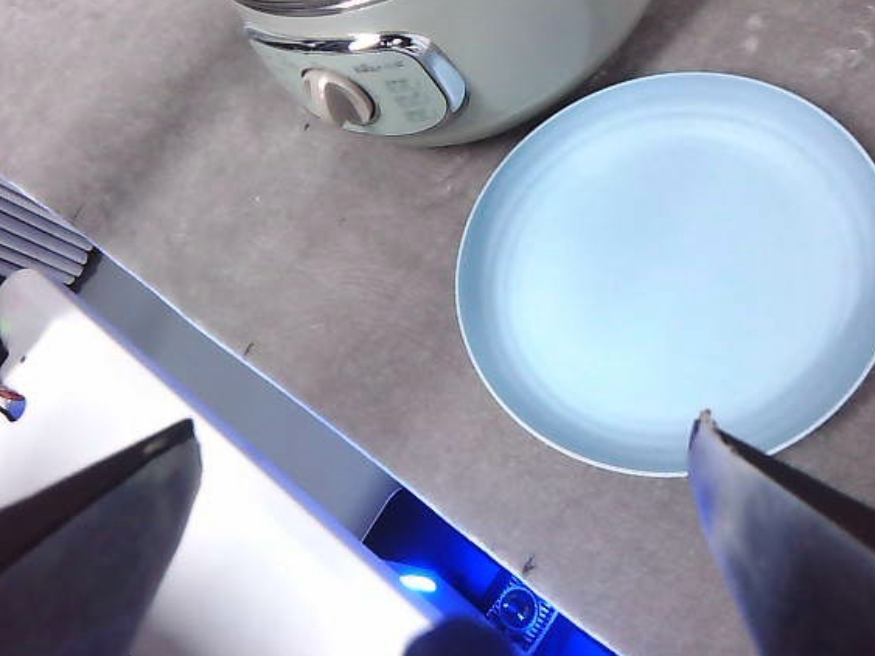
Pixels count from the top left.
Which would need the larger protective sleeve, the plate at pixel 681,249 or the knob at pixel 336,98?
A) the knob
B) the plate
B

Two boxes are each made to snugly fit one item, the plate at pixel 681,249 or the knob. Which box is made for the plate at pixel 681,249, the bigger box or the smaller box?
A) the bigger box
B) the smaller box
A

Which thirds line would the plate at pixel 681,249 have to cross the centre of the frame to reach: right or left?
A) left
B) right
A

